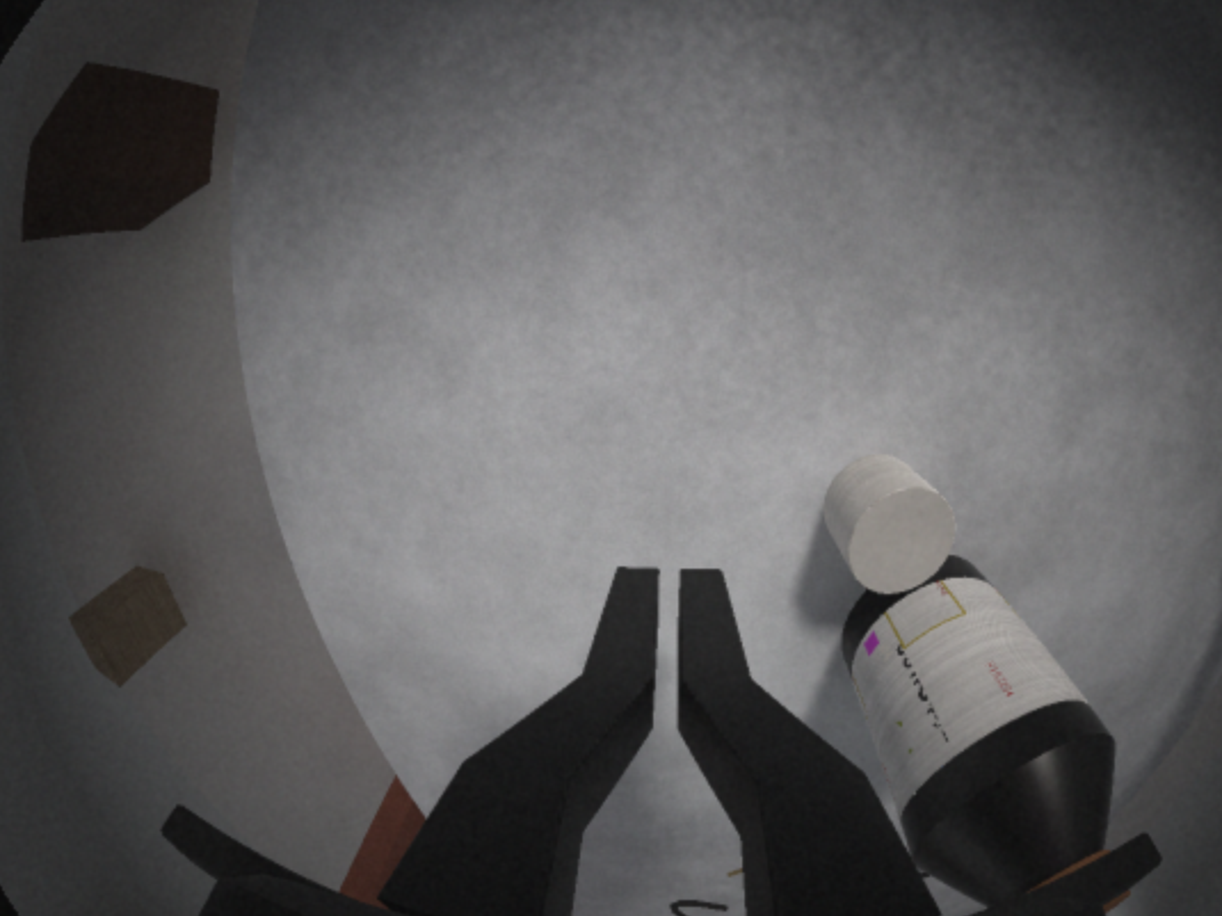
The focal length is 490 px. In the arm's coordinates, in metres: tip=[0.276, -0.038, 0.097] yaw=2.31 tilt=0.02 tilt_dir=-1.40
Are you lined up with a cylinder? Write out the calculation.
Cylinder: pixel (889, 524)
Going straight down, the gripper lands at: (675, 496)
Error right in the image ≈ 0.054 m
Error up in the image ≈ 0.005 m, ignoring height (the point only appears below the landing spot because of the viewpoint)
Image right, in the arm's axes = (cos(yaw), sin(yaw)) = (cos(2.31), sin(2.31)) = (-0.674, 0.739)
Image up, in the arm's axes = (-sin(yaw), cos(yaw)) = (-0.739, -0.674)
Move = error right × image right + error up × image up = 0.054 × (-0.674, 0.739) + 0.005 × (-0.739, -0.674) = (-0.040, 0.037) m
Target = tip + move = (0.276, -0.038) + (-0.040, 0.037) = (0.236, -0.001) m
Length of the move = √((-0.040)² + 0.037²) = 0.054 m
Lined up (within 0.02 m)? 0.054 ≥ 0.02, so no
